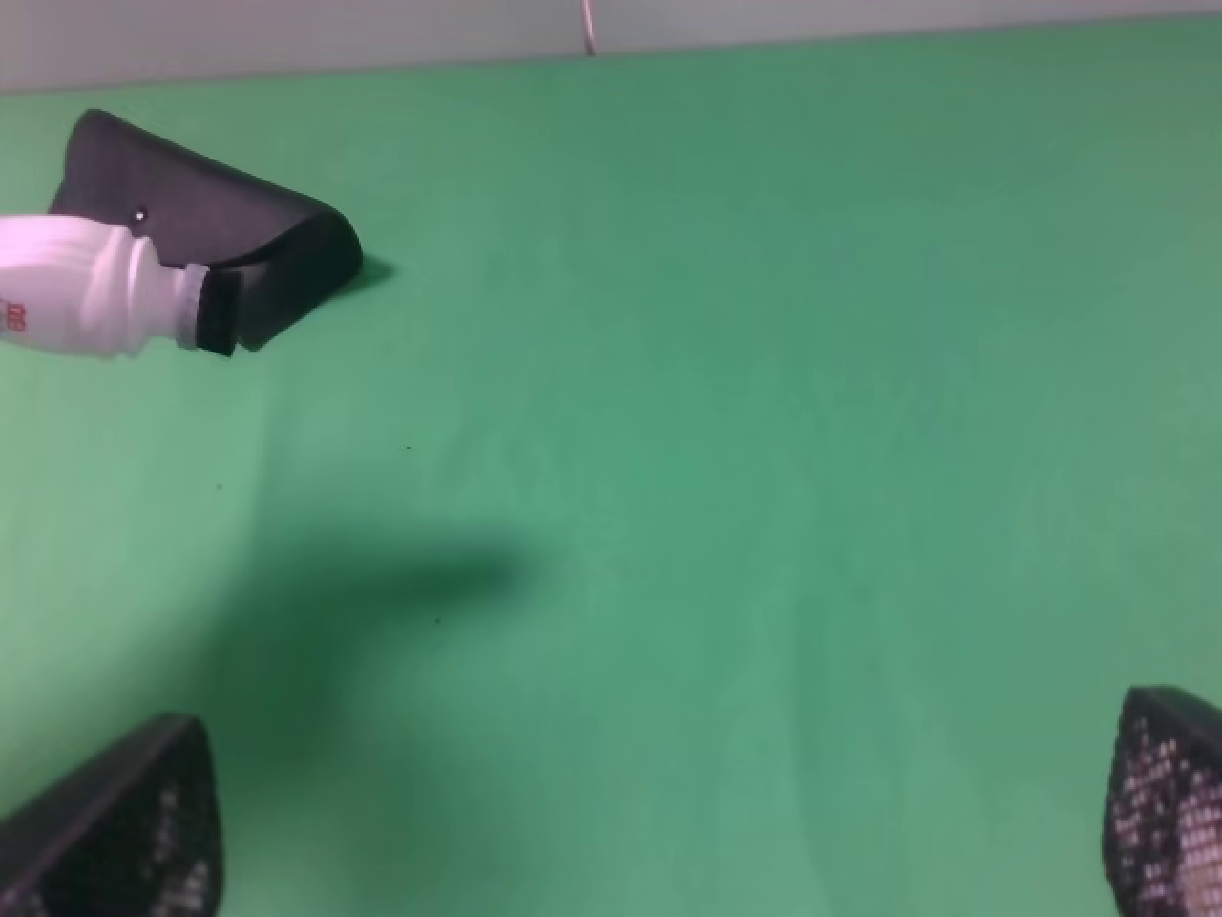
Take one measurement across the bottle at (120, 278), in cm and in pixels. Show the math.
True size ≈ 3.6 cm
Edge pixels: (120, 228), (120, 352)
Size in the image = 352 - 228 = 124 px
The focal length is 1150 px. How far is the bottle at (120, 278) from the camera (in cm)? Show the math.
Distance from the camera = focal length * true size / size in the image = 1150 * 3.6 / 124 = 33.4 cm
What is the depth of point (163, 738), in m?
0.11
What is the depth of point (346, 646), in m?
0.42
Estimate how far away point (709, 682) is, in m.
0.39
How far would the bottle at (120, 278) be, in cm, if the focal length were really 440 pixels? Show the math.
Distance from the camera = focal length * true size / size in the image = 440 * 3.6 / 124 = 12.8 cm
